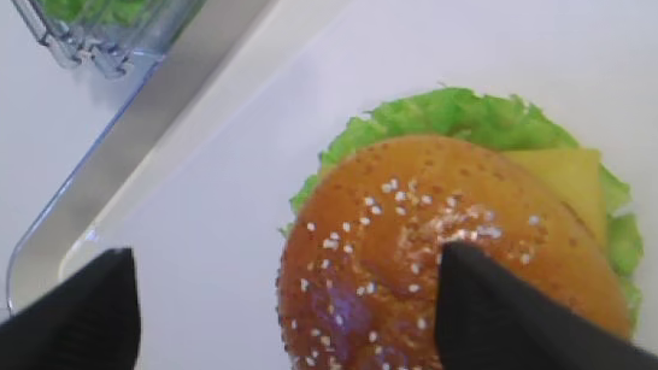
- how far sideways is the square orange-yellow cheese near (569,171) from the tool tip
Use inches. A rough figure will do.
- It comes to 3 inches to the right.
